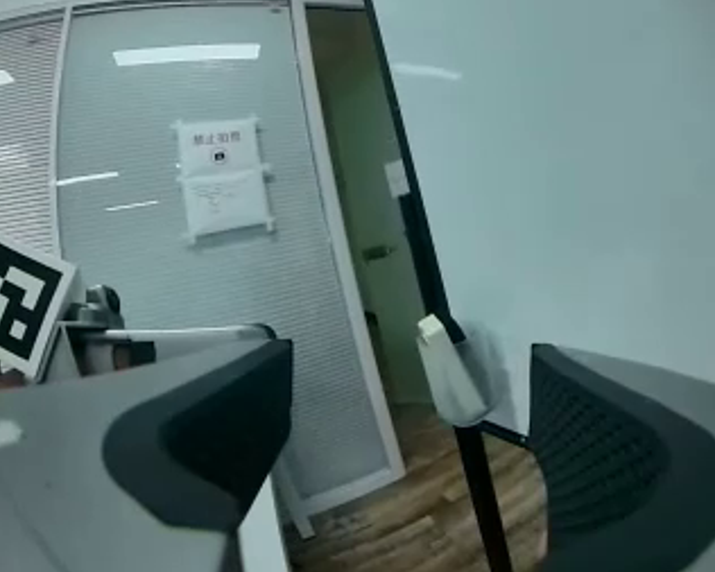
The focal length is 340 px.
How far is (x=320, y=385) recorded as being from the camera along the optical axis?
1.471 meters

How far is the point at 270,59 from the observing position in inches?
51.94

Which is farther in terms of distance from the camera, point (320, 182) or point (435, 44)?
point (320, 182)

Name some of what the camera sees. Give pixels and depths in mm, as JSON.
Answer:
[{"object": "box", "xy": [451, 369], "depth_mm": 355}]

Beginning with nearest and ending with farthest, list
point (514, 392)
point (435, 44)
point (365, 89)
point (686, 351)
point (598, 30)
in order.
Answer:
1. point (598, 30)
2. point (686, 351)
3. point (435, 44)
4. point (514, 392)
5. point (365, 89)

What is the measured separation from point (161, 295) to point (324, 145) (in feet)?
2.943

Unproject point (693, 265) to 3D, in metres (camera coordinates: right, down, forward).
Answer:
(0.216, 0.001, 0.164)

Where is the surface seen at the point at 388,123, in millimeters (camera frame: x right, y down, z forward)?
(140, -803, 1561)

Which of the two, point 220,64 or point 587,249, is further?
point 220,64

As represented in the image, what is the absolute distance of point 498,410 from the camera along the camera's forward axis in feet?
1.292

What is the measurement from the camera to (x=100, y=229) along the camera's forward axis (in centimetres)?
117.6

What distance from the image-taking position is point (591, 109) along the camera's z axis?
189 mm

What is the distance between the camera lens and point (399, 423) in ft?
5.856

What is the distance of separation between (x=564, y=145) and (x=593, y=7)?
4.32 inches

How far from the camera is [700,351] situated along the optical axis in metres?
0.175

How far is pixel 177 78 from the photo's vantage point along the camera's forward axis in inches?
47.44

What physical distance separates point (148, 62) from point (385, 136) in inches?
45.33

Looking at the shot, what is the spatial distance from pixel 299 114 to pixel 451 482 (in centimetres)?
178.3
